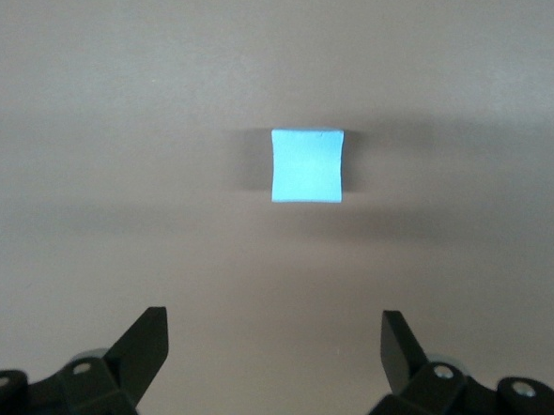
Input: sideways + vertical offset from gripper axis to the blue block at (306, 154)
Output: Go 1.7 cm right and 8.2 cm up.
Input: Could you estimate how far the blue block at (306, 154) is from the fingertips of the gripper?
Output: Close to 16.2 cm.
